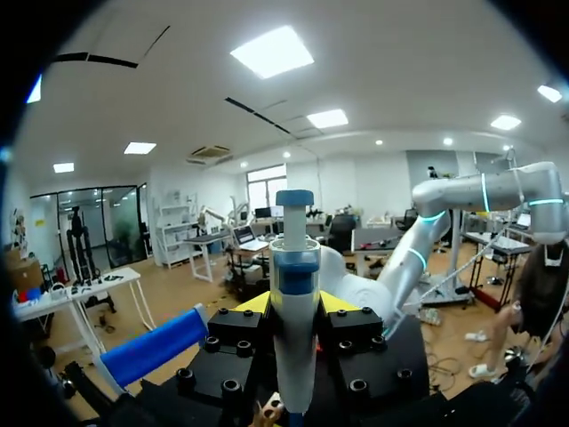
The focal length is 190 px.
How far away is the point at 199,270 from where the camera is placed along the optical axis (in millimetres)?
3537

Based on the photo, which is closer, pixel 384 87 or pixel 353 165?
pixel 384 87

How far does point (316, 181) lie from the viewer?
5404 mm

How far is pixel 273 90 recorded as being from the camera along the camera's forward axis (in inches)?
73.69

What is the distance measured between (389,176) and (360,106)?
2804 millimetres

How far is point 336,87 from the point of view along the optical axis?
73.73 inches

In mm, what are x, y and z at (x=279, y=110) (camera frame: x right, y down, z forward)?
(-217, -1663, 2451)

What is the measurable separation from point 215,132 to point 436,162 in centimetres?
550.3

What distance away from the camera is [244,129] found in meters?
2.951

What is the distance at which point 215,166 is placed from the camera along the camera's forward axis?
4801 millimetres

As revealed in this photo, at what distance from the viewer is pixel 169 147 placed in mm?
2870

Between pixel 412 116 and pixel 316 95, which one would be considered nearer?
pixel 316 95

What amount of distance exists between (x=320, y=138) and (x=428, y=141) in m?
2.707

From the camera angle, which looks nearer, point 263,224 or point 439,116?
point 439,116

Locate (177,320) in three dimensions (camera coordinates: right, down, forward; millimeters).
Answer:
(-239, 200, 293)

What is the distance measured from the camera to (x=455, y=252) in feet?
5.367

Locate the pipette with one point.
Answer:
(293, 338)

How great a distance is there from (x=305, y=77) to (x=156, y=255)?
4898mm
